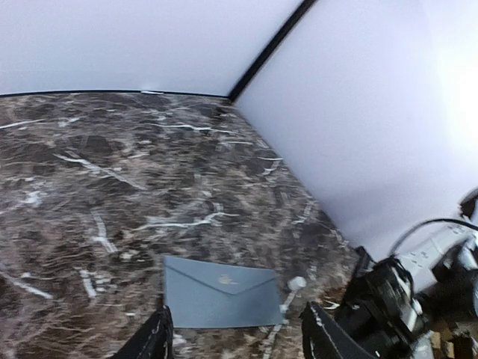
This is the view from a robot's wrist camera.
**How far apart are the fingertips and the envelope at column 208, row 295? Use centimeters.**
29.3cm away.

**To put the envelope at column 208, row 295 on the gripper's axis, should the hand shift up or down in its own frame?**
It's down.

